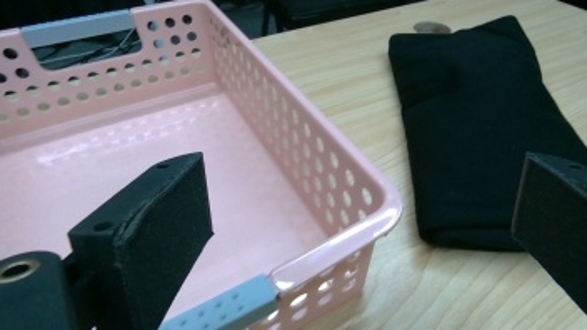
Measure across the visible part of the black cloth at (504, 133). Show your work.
Physical size ~ 11.8 cm
Edges: (410, 150), (567, 123)
Size in the image = sqrt((567 - 410)**2 + (150 - 123)**2) = 159 px
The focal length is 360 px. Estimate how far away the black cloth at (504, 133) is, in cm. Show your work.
Distance from the camera = focal length * physical size / size in the image = 360 * 11.8 / 159 = 26.7 cm
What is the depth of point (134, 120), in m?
0.326
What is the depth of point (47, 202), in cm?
25.8
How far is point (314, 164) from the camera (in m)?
0.220
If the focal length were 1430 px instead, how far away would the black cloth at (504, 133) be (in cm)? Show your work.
Distance from the camera = focal length * physical size / size in the image = 1430 * 11.8 / 159 = 106.1 cm
